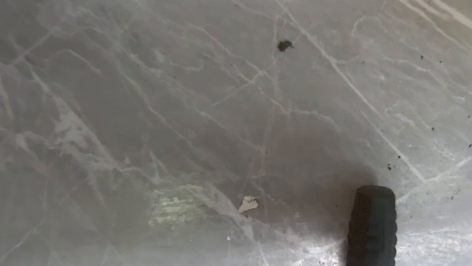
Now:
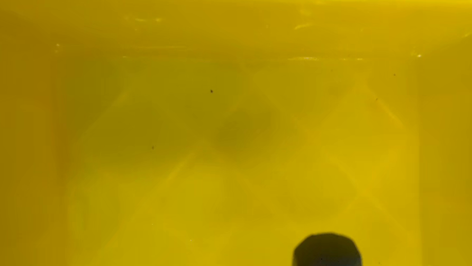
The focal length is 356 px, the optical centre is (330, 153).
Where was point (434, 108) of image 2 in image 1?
out of view
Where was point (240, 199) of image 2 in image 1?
out of view
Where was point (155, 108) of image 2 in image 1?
out of view
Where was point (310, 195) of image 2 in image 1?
out of view
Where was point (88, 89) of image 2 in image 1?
out of view
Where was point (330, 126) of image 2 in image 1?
out of view
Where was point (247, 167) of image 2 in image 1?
out of view
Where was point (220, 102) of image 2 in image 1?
out of view
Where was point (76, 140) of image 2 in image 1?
out of view
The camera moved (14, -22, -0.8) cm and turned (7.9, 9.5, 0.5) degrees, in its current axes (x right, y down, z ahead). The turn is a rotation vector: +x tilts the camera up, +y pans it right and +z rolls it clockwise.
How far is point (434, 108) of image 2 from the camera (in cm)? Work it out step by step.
Match in image 1: out of view, so can't triangulate
Depth: about 16.4 cm
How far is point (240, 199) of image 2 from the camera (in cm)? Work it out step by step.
Match in image 1: out of view, so can't triangulate
Depth: about 16.2 cm
